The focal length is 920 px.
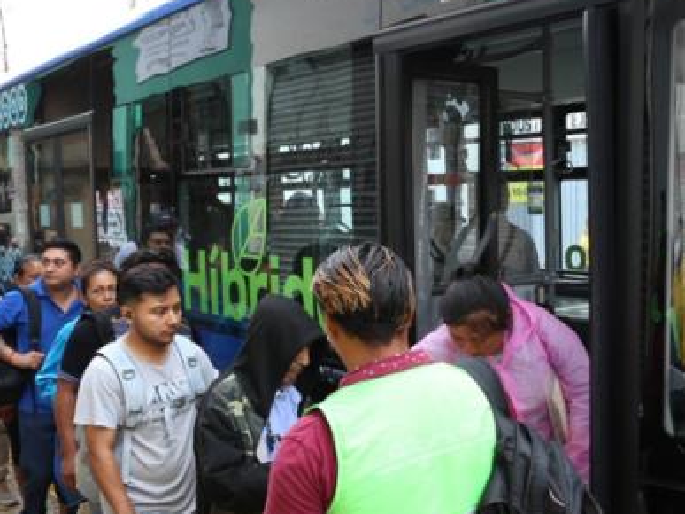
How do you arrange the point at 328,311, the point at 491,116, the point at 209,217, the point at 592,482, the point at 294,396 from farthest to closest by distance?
1. the point at 209,217
2. the point at 491,116
3. the point at 294,396
4. the point at 592,482
5. the point at 328,311

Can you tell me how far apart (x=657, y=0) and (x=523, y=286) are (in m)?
1.84

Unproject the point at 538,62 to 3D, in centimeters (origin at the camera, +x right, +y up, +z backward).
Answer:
(87, 85, -398)

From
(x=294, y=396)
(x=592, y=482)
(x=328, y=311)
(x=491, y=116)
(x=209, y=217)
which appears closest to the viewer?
(x=328, y=311)

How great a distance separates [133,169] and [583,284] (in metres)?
2.55

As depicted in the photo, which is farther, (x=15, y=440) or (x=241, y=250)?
(x=15, y=440)

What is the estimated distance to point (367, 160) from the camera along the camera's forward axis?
11.0 ft

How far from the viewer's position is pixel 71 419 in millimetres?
3947

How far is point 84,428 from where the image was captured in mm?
3203

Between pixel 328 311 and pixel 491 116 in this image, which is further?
pixel 491 116

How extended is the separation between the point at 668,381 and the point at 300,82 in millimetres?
2120

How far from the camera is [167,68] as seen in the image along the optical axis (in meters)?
4.91

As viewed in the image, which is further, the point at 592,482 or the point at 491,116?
the point at 491,116

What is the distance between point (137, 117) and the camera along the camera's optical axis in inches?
207

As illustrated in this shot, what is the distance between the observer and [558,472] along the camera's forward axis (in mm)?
1919

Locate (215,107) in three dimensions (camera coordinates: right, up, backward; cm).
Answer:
(-57, 69, -447)

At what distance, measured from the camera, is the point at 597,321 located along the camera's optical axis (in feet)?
7.73

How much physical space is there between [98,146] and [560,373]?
379 cm

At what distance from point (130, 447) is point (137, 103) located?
2510 mm

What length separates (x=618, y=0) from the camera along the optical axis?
2.31 metres

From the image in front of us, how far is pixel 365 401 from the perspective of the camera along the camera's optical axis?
6.11 ft

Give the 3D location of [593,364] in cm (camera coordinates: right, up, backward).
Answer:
(67, -28, -236)

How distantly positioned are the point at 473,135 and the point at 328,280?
1.75m
